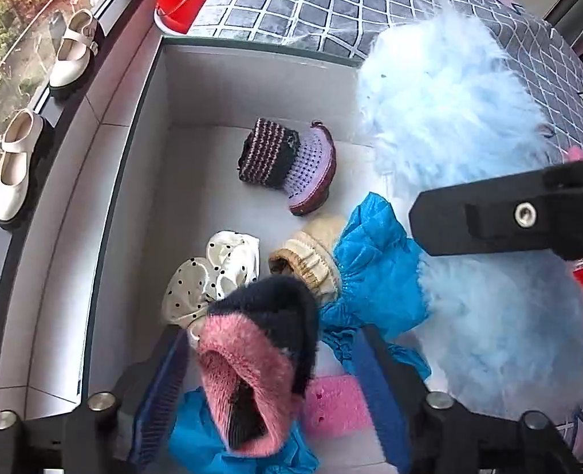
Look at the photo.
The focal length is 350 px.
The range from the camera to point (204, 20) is 0.341 m.
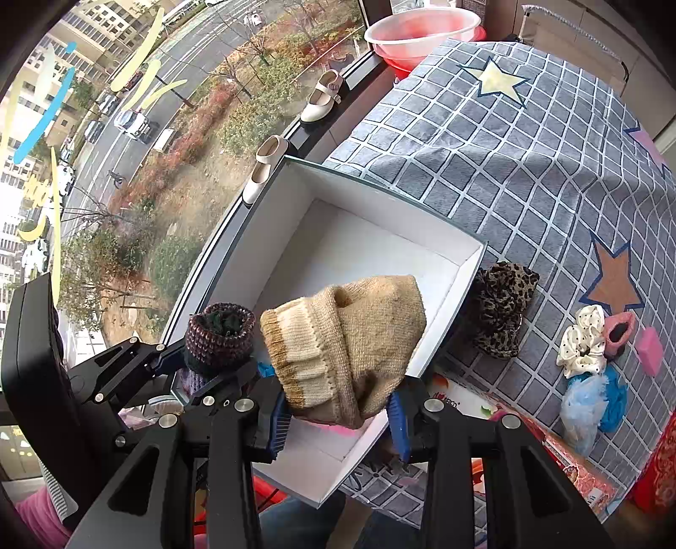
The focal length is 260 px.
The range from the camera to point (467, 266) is 0.217 m.
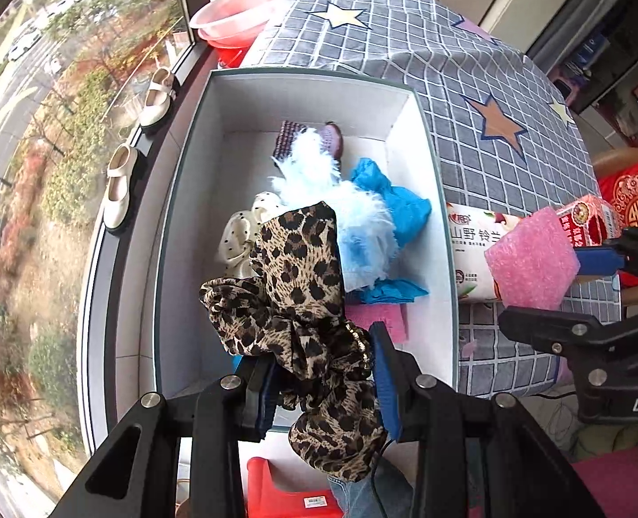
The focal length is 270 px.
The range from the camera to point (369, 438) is 0.084 m.
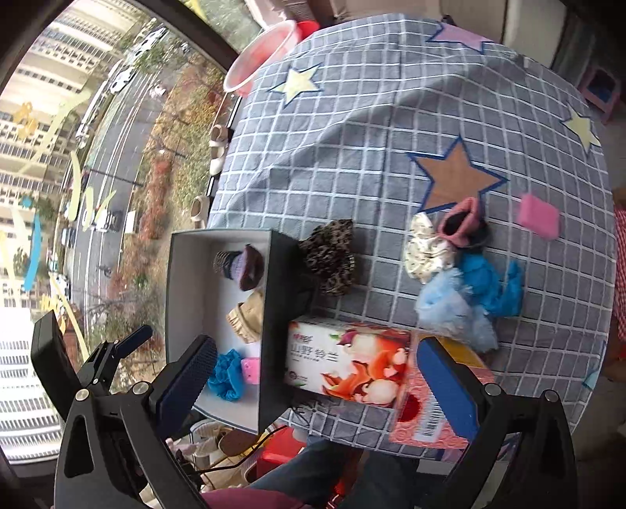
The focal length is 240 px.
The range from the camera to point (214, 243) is 0.430 m.
